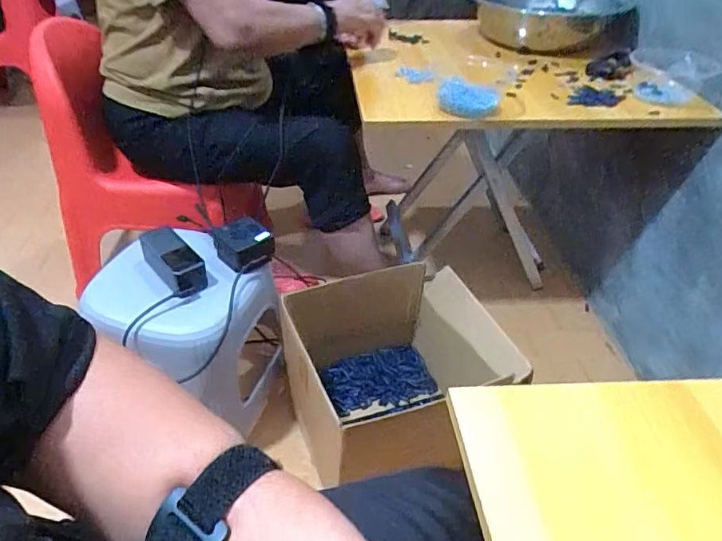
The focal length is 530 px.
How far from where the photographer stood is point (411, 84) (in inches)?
39.82

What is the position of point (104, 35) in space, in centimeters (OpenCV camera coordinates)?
(-49.4, -44.9, 98.8)

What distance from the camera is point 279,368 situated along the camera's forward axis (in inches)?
39.35

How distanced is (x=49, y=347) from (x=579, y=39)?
3.859 ft

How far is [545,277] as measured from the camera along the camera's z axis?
1310 mm

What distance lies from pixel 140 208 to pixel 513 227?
0.838 m

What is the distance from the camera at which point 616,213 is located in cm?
121.7

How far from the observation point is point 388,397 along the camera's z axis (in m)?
1.001

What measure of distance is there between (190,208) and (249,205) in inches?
7.15

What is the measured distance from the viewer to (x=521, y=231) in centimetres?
127.7

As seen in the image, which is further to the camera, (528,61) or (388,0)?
(388,0)

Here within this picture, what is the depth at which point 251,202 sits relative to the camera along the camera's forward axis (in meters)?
1.163

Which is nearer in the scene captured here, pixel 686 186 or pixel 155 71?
pixel 155 71

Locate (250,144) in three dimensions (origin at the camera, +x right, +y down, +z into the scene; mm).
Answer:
(-241, -271, 1125)

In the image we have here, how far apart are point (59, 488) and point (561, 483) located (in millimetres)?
325

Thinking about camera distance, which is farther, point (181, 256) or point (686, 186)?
point (686, 186)

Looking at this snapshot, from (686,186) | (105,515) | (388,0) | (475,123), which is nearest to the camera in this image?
(105,515)

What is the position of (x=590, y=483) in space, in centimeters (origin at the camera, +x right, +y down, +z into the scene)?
(16.0, 15.1, 37.8)

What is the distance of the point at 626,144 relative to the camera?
1114 mm

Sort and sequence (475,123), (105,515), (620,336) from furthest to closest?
(620,336) → (475,123) → (105,515)

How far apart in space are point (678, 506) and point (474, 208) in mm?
939

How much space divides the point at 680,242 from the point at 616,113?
0.958 feet

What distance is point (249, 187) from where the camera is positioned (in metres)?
1.135
